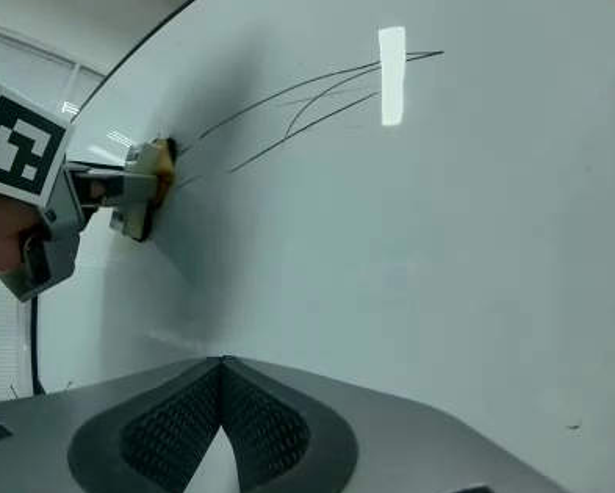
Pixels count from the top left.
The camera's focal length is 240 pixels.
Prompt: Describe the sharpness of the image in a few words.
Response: Slightly soft and low resolution

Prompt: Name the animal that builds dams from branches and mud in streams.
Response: The beaver builds dams from branches and mud.

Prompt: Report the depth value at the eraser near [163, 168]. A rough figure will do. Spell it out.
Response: two hundred nine millimetres

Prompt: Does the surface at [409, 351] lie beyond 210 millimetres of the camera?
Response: no

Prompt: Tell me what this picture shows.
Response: A gripper on the left with a black-and-white square marker presses an eraser-like object against a whiteboard with dark curved lines, while another gripper's dark jaws are visible at the bottom.

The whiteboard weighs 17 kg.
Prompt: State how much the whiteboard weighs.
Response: The whiteboard weighs 17 kg.

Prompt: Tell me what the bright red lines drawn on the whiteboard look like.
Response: The lines on the whiteboard are dark, not bright red, and they are long and slightly curved.

